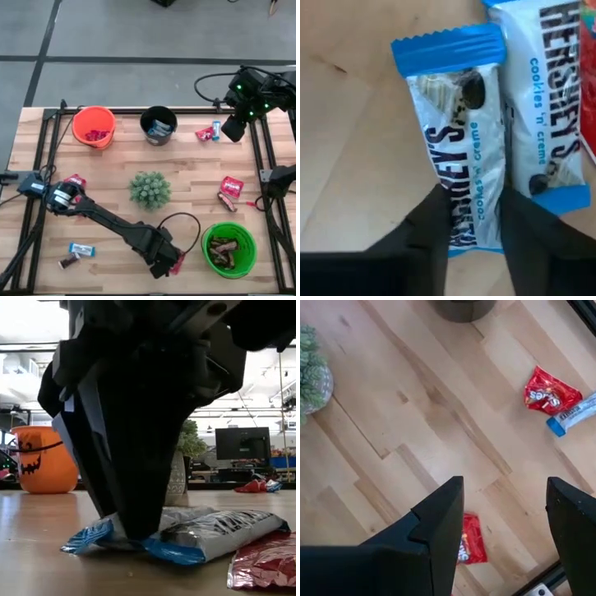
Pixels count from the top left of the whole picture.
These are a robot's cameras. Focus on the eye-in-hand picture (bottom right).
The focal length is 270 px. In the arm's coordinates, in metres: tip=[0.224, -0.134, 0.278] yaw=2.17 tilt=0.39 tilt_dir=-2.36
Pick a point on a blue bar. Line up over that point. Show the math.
Blue bar: pixel (579, 412)
Where the gripper would land: (507, 464)
Gap right in the picture ≈ 0.099 m
Gap up in the picture ≈ 0.073 m
Picture right, in the arm's axes = (cos(yaw), sin(yaw)) = (cos(2.17), sin(2.17)) = (-0.564, 0.826)
Picture up, in the arm's axes = (-sin(yaw), cos(yaw)) = (-0.826, -0.564)
Move = gap right × picture right + gap up × picture up = 0.099 × (-0.564, 0.826) + 0.073 × (-0.826, -0.564) = (-0.116, 0.041) m
New position = tip + move = (0.224, -0.134) + (-0.116, 0.041) = (0.108, -0.093) m
Distance to move = √((-0.116)² + 0.041²) = 0.123 m
Already lined up (within 0.02 m)? 0.123 ≥ 0.02, so no
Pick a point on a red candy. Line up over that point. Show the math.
Red candy: pixel (549, 390)
Where the gripper would land: (507, 464)
Gap right in the picture ≈ 0.059 m
Gap up in the picture ≈ 0.104 m
Picture right, in the arm's axes = (cos(yaw), sin(yaw)) = (cos(2.17), sin(2.17)) = (-0.564, 0.826)
Picture up, in the arm's axes = (-sin(yaw), cos(yaw)) = (-0.826, -0.564)
Move = gap right × picture right + gap up × picture up = 0.059 × (-0.564, 0.826) + 0.104 × (-0.826, -0.564) = (-0.119, -0.010) m
New position = tip + move = (0.224, -0.134) + (-0.119, -0.010) = (0.105, -0.144) m
Distance to move = √((-0.119)² + (-0.010)²) = 0.119 m
Already lined up (within 0.02 m)? 0.119 ≥ 0.02, so no
